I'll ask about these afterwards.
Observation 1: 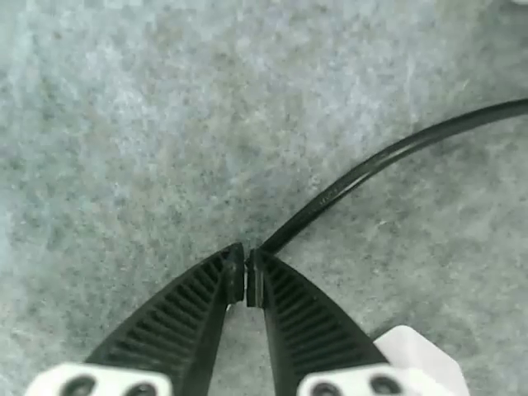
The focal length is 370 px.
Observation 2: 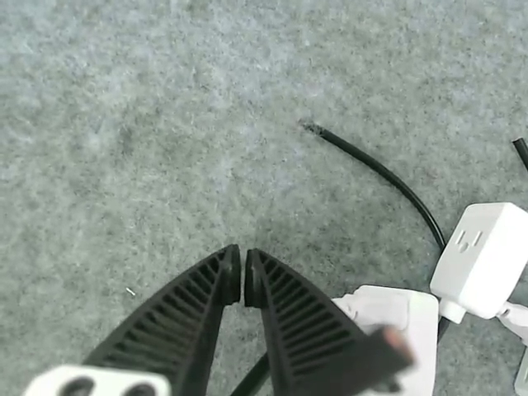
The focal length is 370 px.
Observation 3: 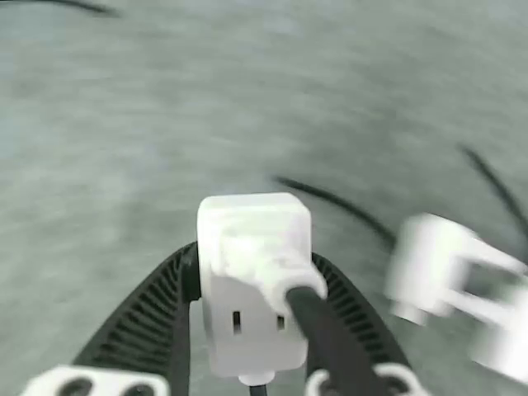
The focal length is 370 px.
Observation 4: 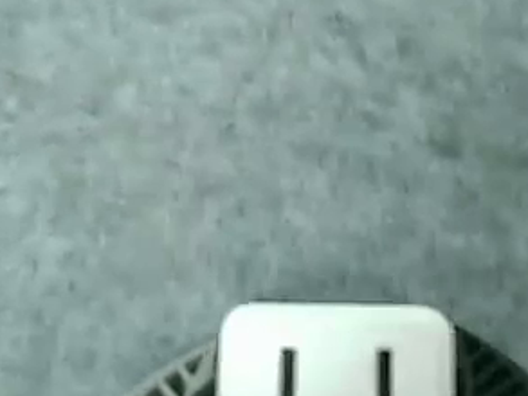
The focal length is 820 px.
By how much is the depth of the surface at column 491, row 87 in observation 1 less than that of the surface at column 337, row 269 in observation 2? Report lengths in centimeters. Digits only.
6.0
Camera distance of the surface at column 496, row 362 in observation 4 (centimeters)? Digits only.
11.1
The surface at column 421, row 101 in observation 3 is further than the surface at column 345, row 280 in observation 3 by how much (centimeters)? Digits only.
12.4
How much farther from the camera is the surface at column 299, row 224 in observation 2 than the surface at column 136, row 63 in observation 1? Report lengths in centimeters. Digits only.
5.9
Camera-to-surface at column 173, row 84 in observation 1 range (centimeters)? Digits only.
11.8
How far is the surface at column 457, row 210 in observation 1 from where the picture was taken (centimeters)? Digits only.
12.7
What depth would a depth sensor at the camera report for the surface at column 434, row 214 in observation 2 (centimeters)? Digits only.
18.8
